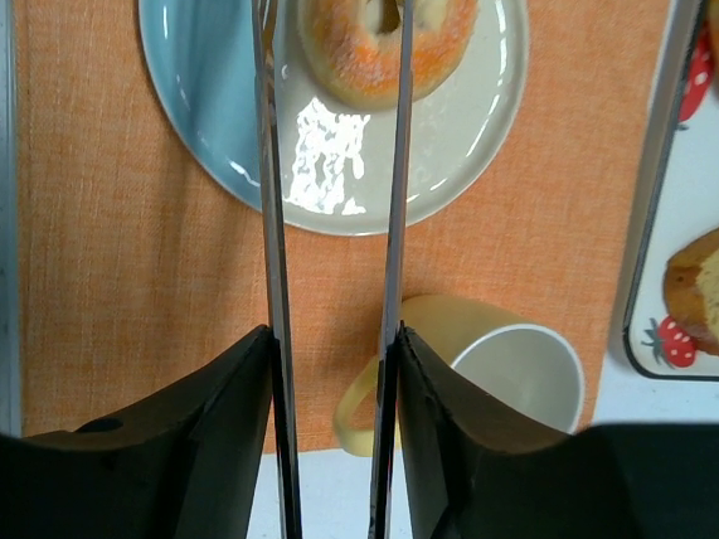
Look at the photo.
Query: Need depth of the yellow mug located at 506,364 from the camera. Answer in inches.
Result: It's about 10.1 inches away.
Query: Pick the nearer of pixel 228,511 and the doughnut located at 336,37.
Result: Pixel 228,511 is nearer the lens.
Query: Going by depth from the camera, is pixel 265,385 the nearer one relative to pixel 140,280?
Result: Yes.
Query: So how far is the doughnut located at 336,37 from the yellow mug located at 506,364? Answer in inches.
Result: It's about 7.2 inches.
